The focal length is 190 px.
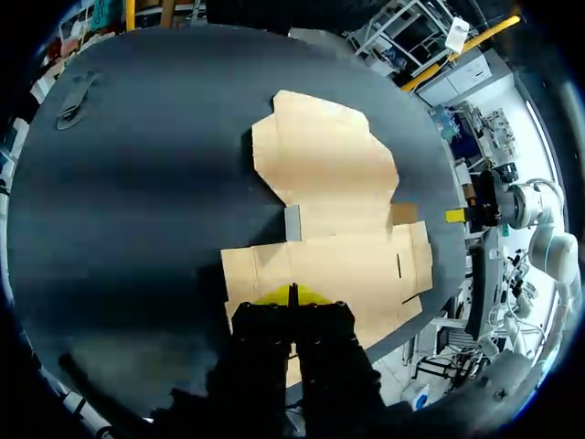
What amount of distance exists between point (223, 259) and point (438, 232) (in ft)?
1.52

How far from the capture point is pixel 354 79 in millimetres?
357

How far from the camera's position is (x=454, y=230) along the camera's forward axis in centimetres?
43.7

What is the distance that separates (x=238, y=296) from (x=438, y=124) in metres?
3.96

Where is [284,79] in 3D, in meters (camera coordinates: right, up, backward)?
(-0.015, 0.225, -0.264)

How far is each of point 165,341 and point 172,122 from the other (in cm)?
24.6

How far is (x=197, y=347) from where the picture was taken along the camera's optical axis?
14.6cm

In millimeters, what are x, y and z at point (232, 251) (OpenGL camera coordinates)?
(-55, -33, -165)

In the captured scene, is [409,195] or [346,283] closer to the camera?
[346,283]

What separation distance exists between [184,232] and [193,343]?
11.6 cm

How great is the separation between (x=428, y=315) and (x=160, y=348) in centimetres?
48.5

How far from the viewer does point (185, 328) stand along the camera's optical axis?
0.15m

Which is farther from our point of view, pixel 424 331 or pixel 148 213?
pixel 424 331

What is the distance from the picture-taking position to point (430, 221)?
35.9cm

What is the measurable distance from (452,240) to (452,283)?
0.13m

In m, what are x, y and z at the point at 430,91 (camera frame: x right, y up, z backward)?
(2.681, 2.423, -2.471)

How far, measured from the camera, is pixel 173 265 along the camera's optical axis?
0.16 metres

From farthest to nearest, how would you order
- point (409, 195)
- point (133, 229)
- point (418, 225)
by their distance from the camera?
point (409, 195), point (418, 225), point (133, 229)

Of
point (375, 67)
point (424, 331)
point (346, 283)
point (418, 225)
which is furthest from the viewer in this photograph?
point (375, 67)

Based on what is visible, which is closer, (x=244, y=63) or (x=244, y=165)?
(x=244, y=165)

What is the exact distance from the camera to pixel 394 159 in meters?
0.34

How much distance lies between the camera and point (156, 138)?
168 mm

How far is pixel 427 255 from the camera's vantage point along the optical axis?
290mm
